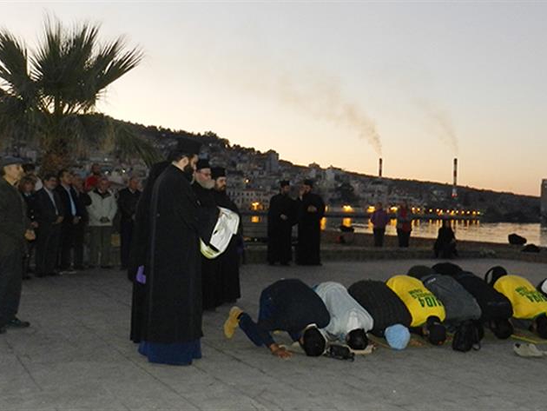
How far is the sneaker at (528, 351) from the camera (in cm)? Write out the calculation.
Edge pixels: (513, 350), (542, 351)
Actual size across the view: about 26.2 cm
Size in pixels = sqrt((542 - 513)^2 + (351 - 350)^2) = 29 px
Focal length: about 770 px
Depth = focal length * actual size / size in pixels = 770 * 26.2 / 29 = 695.7 cm
